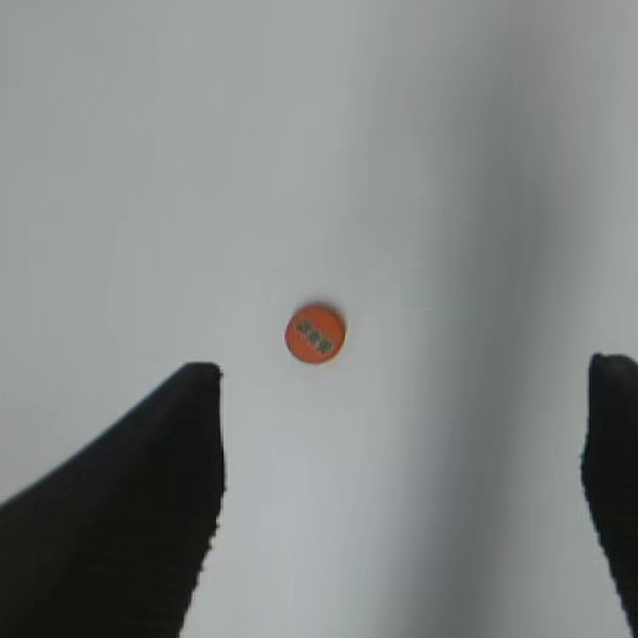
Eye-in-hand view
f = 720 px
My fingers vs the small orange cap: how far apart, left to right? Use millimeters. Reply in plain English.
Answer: I need to move sideways to line up with the small orange cap, and the move is 42mm to the left.
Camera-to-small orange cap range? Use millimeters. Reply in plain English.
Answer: The estimated depth of the small orange cap from the camera is 355mm.
